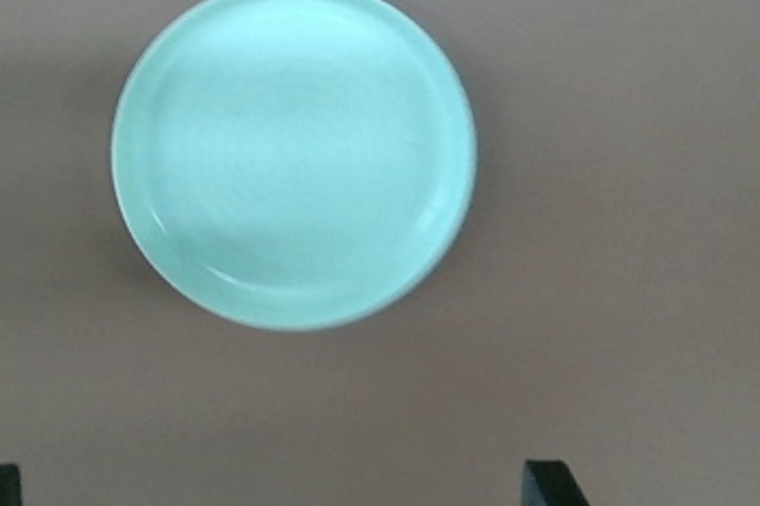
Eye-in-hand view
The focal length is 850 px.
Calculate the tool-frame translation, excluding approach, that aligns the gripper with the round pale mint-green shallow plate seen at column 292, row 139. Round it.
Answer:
Aligning the claw with the round pale mint-green shallow plate seen at column 292, row 139 in gripper coordinates takes 1 centimetre to the left and 5 centimetres up.
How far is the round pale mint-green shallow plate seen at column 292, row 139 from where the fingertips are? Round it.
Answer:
Around 29 centimetres to the round pale mint-green shallow plate seen at column 292, row 139.
